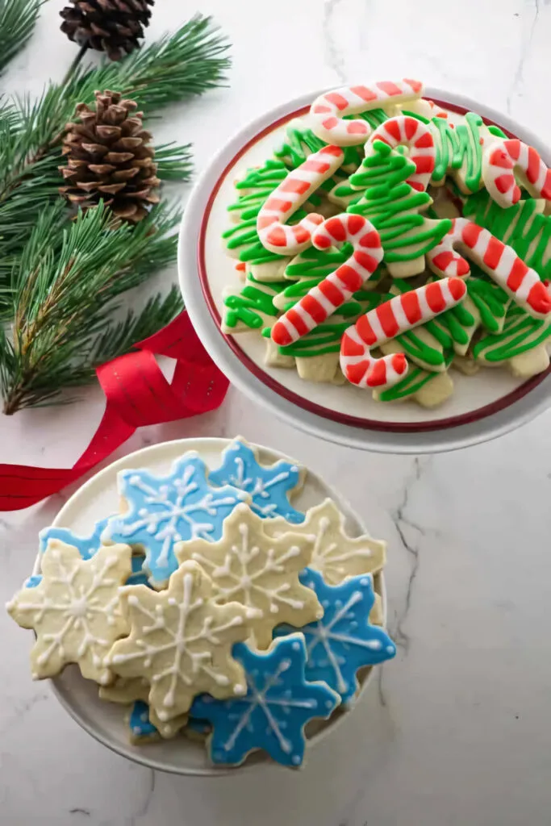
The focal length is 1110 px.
The point at column 546, row 51 or the cookie platter at column 294, row 510, which one's closer? Use a full sentence.
Of the point at column 546, row 51 and the cookie platter at column 294, row 510, the one nearer the lens is the cookie platter at column 294, row 510.
How far from the camera would you say the christmas cookie at column 180, row 642 is? Use a full sentence.
The distance between the lens and the christmas cookie at column 180, row 642 is 59.9 cm.
Depth to the blue frosted snowflake cookie at column 266, row 707, please. Use a full sentence.
Seen from the camera, the blue frosted snowflake cookie at column 266, row 707 lies at a depth of 61.0 cm.
Is distance camera to the white plate at column 87, row 689 smaller than 30 cm? Return a boolean.
False
Say which is more distant from the camera: the point at column 537, row 597 or the point at column 269, row 683. Use a full sentence.
When the point at column 537, row 597 and the point at column 269, row 683 are compared by camera distance, the farther is the point at column 537, row 597.
Between the small pine cone at column 110, row 159 and the point at column 537, row 597, how far is it? Use a full sentence.
The straight-line distance between the point at column 537, row 597 and the small pine cone at column 110, row 159 is 40.6 cm.
